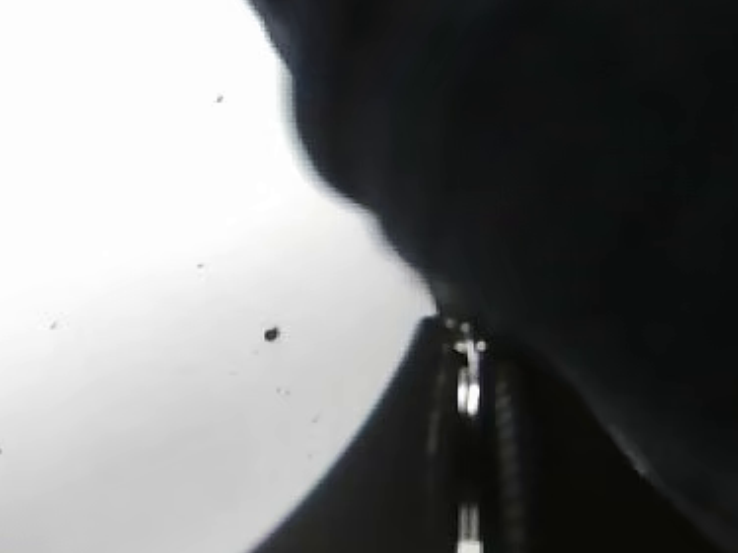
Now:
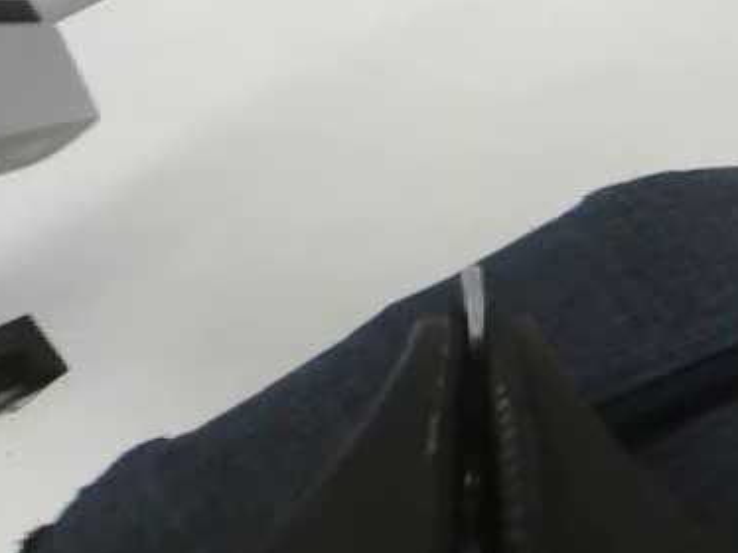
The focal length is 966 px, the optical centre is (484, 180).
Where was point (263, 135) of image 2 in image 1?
out of view
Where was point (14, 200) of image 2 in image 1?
out of view
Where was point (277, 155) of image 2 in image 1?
out of view
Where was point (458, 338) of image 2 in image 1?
on the gripper
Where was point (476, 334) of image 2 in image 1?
on the gripper
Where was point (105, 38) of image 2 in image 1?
out of view
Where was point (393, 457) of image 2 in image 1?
on the gripper
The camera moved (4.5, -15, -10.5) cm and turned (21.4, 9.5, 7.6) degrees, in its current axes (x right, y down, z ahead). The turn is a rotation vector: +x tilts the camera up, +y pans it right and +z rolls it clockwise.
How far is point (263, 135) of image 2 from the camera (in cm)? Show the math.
In image 1: out of view, so can't triangulate
Estimated depth ~ 58.2 cm
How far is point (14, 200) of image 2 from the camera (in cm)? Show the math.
In image 1: out of view, so can't triangulate
Estimated depth ~ 58.6 cm
